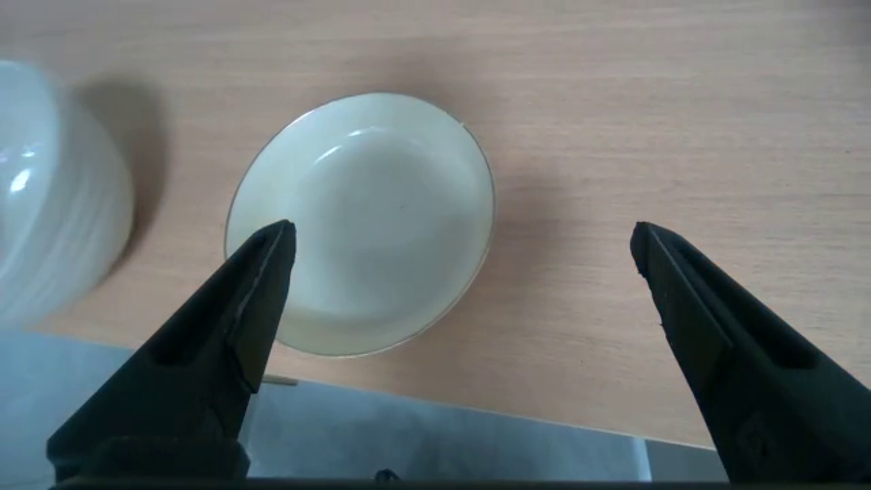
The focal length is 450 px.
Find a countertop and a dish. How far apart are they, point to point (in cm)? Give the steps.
Countertop: pixel (653, 109), depth ≈ 22.9 cm
Dish: pixel (359, 225), depth ≈ 23.3 cm
Offset across the image ≈ 16.3 cm
Depth offset = 23.3 - 22.9 = 0.4 cm
Total distance = √(offset across the image² + depth offset²) = √(16.3² + 0.4²) = 16.3 cm
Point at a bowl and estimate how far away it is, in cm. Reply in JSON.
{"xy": [55, 191], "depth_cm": 20.3}
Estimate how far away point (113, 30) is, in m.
0.34
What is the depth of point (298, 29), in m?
0.30
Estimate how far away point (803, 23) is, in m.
0.23
